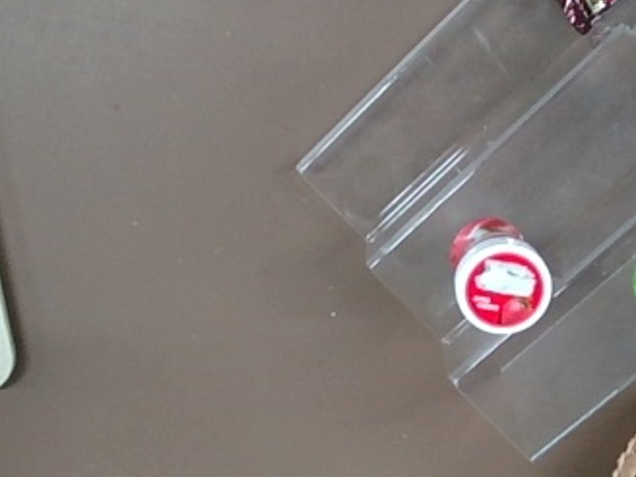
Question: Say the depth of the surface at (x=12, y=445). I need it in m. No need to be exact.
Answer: 0.67 metres.

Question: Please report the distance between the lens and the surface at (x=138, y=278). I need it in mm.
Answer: 619 millimetres.

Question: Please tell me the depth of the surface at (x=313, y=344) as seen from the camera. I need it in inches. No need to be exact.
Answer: 24 inches.

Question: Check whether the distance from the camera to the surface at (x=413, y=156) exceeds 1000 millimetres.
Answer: Nope.

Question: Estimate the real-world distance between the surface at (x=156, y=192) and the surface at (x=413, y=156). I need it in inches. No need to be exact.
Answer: 8 inches.

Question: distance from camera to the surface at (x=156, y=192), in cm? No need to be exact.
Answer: 60 centimetres.

